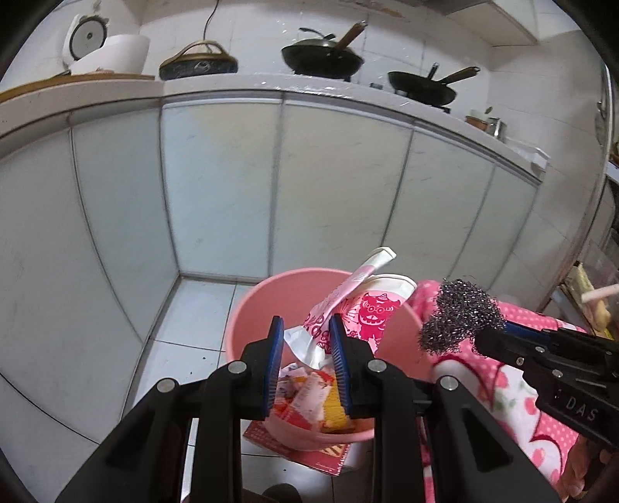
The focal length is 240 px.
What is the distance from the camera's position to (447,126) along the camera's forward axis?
57.3cm

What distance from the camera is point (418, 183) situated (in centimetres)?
70.4

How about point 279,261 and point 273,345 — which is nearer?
point 273,345

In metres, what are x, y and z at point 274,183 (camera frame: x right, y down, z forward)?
(-0.099, -0.240, 0.695)

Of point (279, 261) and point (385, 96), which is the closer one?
point (385, 96)

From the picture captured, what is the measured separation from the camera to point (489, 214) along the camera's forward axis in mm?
771

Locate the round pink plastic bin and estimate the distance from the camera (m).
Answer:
[252,310], 0.270 m

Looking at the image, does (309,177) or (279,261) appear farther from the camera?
(279,261)

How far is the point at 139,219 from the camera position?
54.8 centimetres

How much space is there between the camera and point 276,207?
0.74m

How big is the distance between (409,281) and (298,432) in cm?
14.3

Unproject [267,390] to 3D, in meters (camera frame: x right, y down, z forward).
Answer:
(-0.014, 0.044, 0.074)

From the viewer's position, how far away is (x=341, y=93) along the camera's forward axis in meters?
0.53

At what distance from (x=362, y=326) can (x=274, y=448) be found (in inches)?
13.10

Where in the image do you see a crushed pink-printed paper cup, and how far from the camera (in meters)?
(360,306), 0.140 meters

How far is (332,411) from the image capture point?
0.32 metres

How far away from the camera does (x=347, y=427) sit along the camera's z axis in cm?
30.4

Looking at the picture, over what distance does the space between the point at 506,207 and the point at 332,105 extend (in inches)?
33.22

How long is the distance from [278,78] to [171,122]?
342 mm
